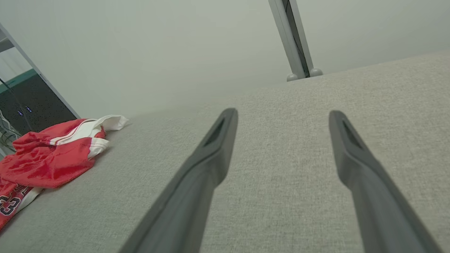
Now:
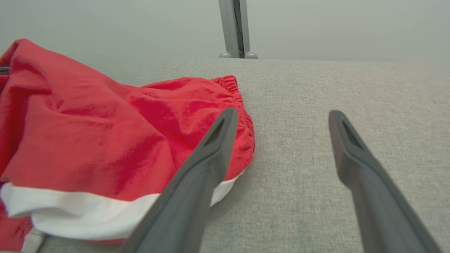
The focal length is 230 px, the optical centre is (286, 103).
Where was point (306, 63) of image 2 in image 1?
[376, 67]
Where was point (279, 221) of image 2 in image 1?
hidden
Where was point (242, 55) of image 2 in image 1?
[307, 73]
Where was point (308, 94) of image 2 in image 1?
[388, 96]
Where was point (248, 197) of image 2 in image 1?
hidden
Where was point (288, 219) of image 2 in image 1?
hidden
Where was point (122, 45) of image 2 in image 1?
[207, 88]
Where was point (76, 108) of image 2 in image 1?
hidden
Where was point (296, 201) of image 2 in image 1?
[406, 191]
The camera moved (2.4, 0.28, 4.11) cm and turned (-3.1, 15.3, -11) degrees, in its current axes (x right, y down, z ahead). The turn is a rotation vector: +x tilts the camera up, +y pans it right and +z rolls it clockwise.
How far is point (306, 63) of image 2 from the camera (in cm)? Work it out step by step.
Same point in image 1: (376, 67)
Lens distortion: small
Corrected for the turn = (376, 67) rotated by (3.1, -15.3, 11) degrees = (317, 68)
Parallax in x = 317 - 306 = 11 px
Pixels from centre = 317 - 286 = 31 px
Depth = (focal length · move right - pixels from centre · move ahead) / parallax = (230 · 2.4 - 31 · 4.11) / 11 = (552 - 127.41) / 11 = 424.59 / 11 = 38.6 cm
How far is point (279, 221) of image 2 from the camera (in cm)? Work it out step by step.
Same point in image 1: hidden, so can't triangulate
Estimated depth ≈ 15.4 cm
